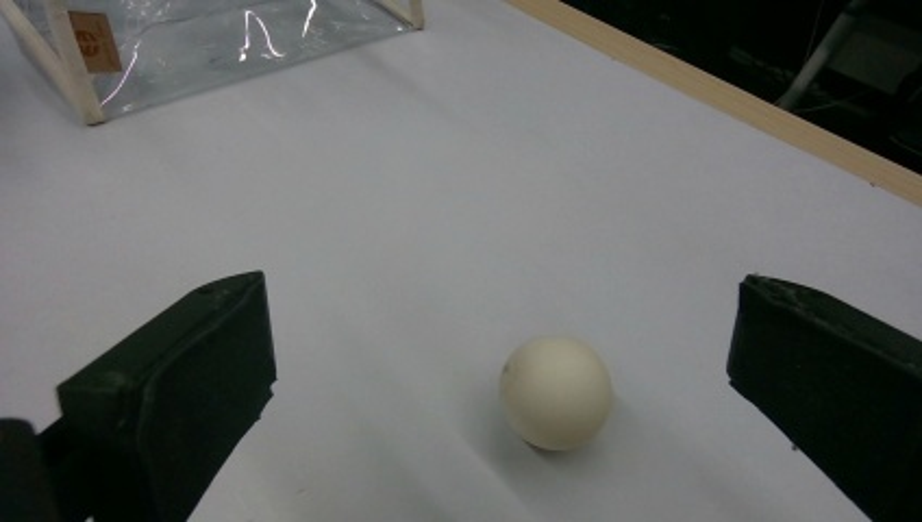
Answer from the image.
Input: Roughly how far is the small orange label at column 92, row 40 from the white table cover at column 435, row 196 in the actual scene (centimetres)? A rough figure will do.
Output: 21 cm
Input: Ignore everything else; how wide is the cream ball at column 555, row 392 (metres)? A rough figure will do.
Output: 0.04 m
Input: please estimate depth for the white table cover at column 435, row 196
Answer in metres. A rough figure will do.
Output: 0.26 m
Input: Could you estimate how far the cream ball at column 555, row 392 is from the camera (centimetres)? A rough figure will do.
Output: 15 cm
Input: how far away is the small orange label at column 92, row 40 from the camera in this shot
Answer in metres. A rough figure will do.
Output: 0.26 m
